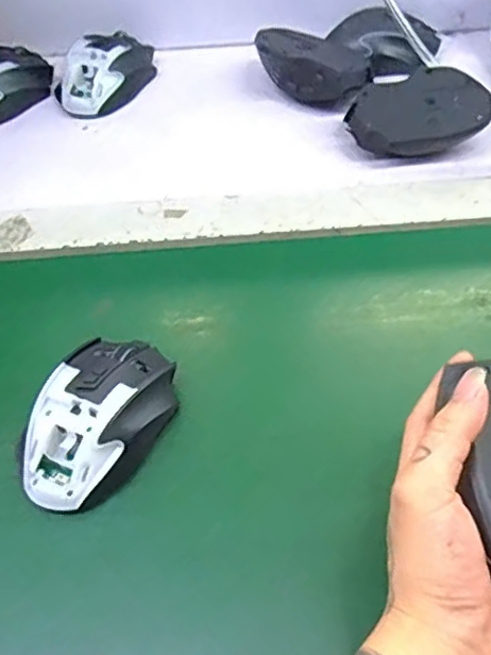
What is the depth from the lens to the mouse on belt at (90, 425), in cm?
38.9
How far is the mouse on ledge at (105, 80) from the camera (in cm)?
61.9
